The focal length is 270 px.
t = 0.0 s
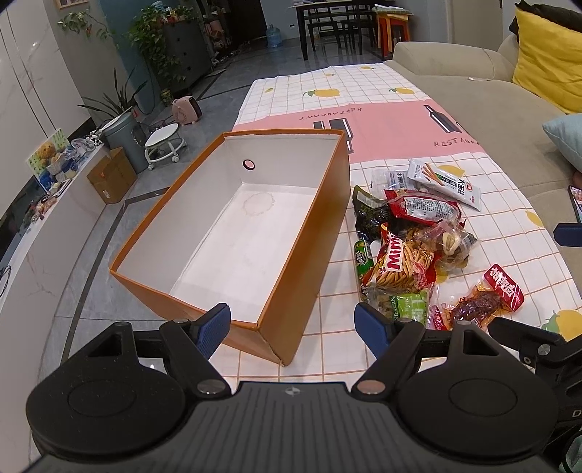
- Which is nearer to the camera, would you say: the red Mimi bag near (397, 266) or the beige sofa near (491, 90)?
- Closer: the red Mimi bag
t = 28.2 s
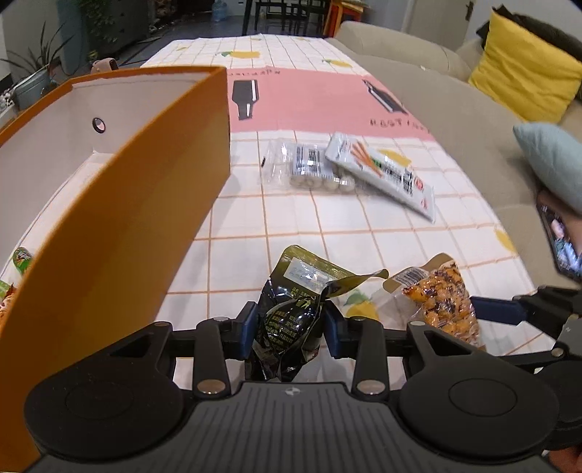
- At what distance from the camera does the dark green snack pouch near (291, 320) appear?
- I'd estimate 0.127 metres.
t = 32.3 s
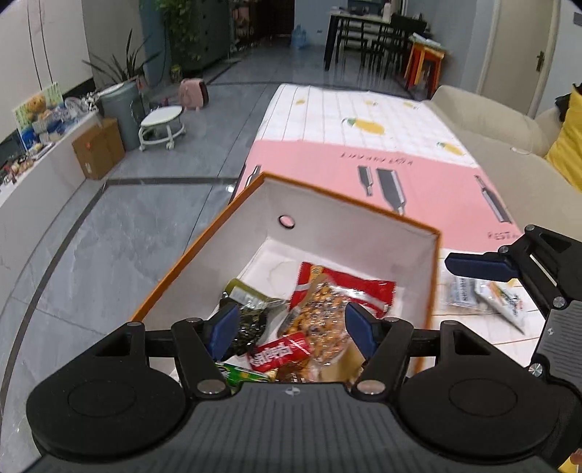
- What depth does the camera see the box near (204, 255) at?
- It's about 0.245 metres away.
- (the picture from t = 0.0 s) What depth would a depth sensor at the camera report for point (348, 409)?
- The depth is 0.052 metres.
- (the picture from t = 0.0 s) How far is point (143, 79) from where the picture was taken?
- Depth: 2.135 metres.
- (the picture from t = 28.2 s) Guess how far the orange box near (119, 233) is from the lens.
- That's 0.116 metres.
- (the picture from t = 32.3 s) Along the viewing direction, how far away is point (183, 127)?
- Roughly 1.396 metres.
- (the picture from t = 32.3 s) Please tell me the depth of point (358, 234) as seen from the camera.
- Maybe 0.306 metres.
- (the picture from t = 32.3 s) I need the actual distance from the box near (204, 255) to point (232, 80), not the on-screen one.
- They're about 2.618 metres apart.
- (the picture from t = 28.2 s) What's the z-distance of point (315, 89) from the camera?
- It's about 0.436 metres away.
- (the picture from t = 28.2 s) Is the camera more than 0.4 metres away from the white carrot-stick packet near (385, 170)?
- Nope
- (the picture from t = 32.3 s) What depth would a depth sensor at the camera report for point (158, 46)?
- Approximately 1.898 metres.
